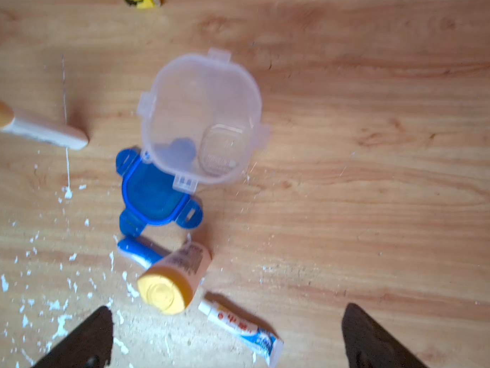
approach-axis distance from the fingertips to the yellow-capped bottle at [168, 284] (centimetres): 6.1
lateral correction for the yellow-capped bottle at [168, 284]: left
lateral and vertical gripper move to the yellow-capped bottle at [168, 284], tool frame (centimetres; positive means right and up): (-4.5, -5.1)
